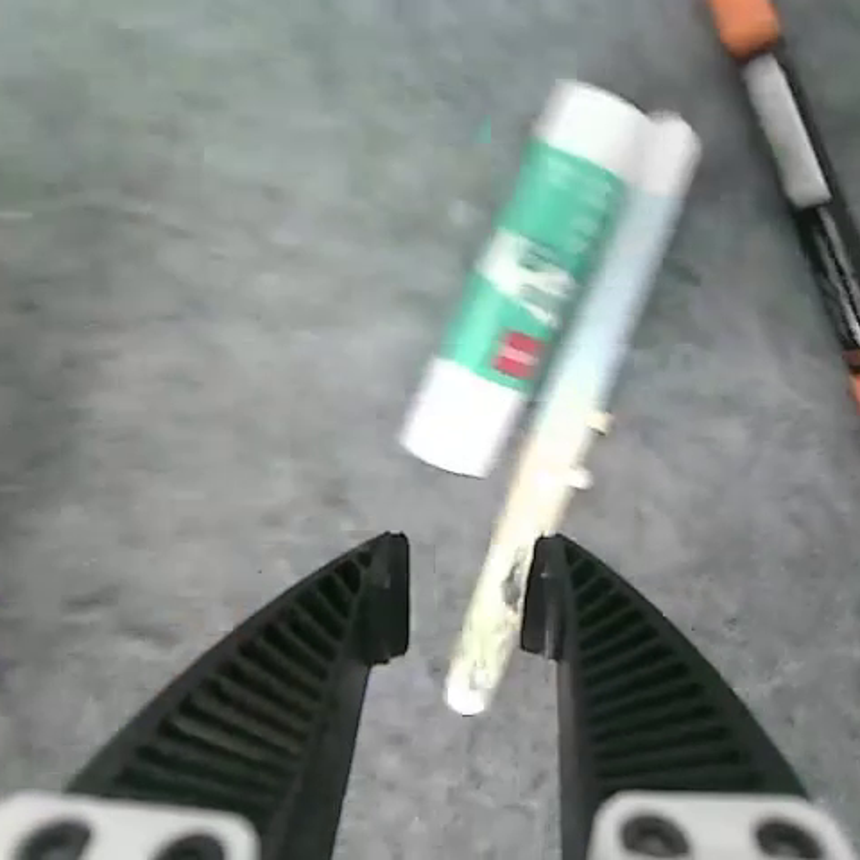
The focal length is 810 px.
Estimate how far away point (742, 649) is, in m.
0.20
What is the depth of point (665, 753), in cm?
8.6
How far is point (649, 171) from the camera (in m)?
0.17
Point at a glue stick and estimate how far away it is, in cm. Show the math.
Pixel: (527, 278)
Edges: (444, 468), (611, 93)
Span in pixels = √((611 − 444)² + (468 − 93)²) = 411 px
Actual span ≈ 8.5 cm
Depth = focal length × actual span / span in pixels = 810 × 8.5 / 411 = 16.8 cm
